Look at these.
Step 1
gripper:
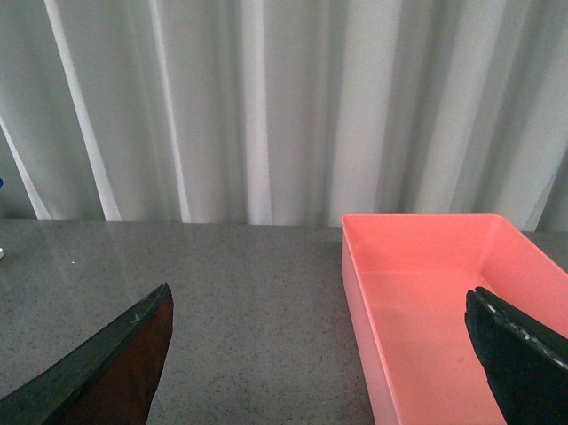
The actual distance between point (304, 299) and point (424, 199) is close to 0.324 m.
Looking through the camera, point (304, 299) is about 0.514 m away.
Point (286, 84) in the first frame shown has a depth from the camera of 0.576 m.
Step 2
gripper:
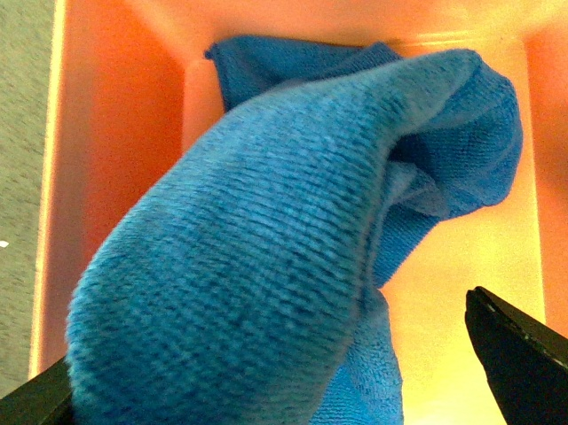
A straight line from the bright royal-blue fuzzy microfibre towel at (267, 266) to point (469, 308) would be 0.067 m long.
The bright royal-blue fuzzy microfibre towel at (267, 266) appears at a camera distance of 0.068 m.
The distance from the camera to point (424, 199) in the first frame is 0.670 m.
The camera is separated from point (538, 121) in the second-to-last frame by 0.578 m.
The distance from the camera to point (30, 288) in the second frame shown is 0.257 m.
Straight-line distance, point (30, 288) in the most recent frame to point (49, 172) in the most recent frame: 0.154 m.
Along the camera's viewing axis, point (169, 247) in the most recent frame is 0.071 m out.
